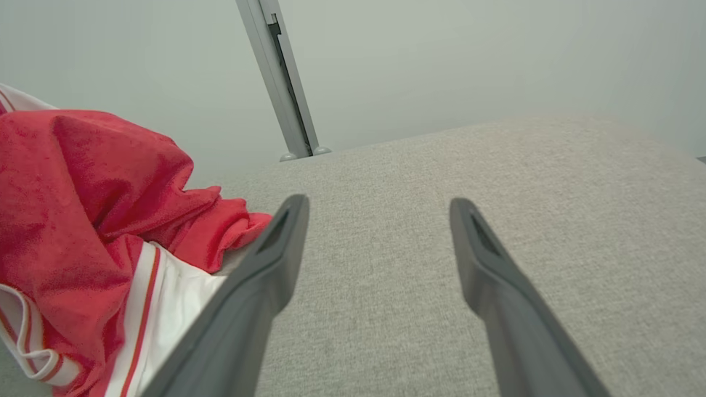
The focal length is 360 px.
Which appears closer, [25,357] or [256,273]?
[256,273]

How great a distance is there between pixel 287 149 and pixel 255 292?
0.699 m

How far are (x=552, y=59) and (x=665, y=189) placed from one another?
1.541ft

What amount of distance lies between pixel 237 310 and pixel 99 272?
197 millimetres

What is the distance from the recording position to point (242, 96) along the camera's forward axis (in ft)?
2.275

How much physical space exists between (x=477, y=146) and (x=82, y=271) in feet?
1.130

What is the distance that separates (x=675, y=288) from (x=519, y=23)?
1.850 ft

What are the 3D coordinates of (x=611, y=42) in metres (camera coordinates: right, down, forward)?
(0.485, -0.294, 0.610)

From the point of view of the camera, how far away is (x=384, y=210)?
30.4 cm

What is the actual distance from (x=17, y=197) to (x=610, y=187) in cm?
40.1

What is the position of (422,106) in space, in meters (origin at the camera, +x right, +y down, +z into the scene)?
(0.138, -0.184, 0.692)

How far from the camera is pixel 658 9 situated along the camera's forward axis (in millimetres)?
576

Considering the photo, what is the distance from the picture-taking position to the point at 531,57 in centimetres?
63.2

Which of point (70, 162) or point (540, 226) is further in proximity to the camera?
point (540, 226)

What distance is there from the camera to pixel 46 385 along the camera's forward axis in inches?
9.02

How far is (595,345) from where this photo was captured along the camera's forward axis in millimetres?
176

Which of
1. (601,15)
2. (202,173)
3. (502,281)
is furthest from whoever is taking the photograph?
(202,173)

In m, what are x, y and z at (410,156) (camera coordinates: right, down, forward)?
(0.064, -0.047, 0.388)

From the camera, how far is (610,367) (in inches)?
6.53

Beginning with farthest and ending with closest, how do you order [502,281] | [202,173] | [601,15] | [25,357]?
[202,173], [601,15], [25,357], [502,281]

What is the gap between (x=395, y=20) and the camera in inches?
24.08

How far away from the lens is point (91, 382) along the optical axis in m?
0.210

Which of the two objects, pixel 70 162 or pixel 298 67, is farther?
pixel 298 67
